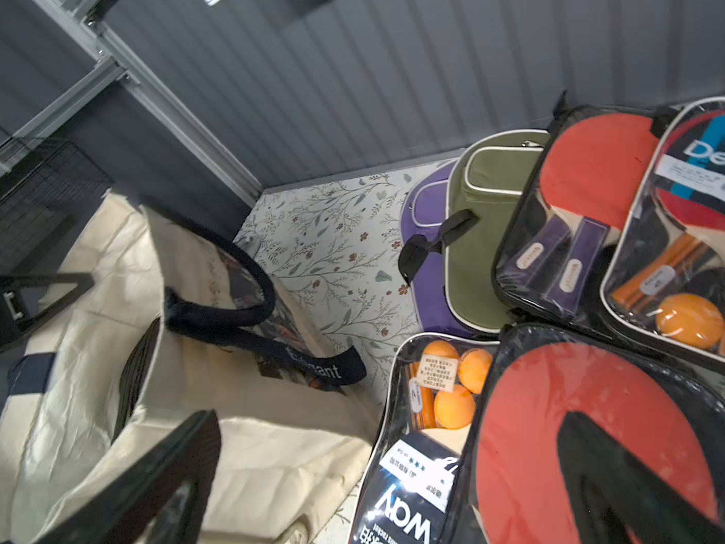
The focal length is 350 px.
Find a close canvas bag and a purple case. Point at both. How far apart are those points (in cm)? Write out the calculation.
Close canvas bag: pixel (296, 423), depth ≈ 28.5 cm
Purple case: pixel (423, 213), depth ≈ 52.6 cm
Difference across the image ≈ 21.6 cm
Depth difference = 52.6 - 28.5 = 24.1 cm
Distance = √(difference across the image² + depth difference²) = √(21.6² + 24.1²) = 32.4 cm
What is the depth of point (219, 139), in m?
0.83
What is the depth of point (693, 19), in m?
0.38
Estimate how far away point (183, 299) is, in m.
0.27
